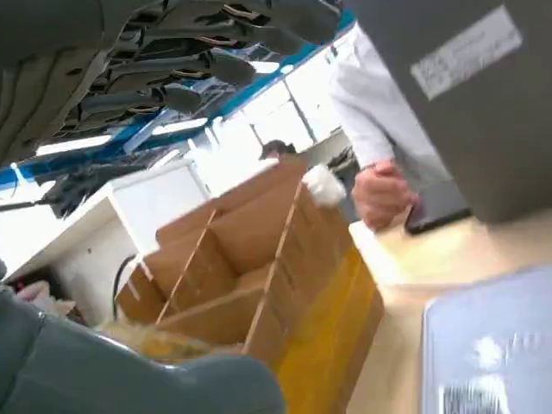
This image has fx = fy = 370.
Give the depth of the spot at (332, 397) relative to the camera. In metres, please. Reply in plain English. I'd say 0.20 metres.
Estimate how far from the lens the spot at (266, 345) is. In metres, please. Reply in plain English. Roughly 0.18 metres.
How far is the spot at (373, 194) from where the picture was taken? In metres, please. Reply in plain English. Looks like 0.48 metres.
What's the depth of the spot at (157, 304) in this frame? In metres, please. Reply in plain English. It's roughly 0.37 metres from the lens.
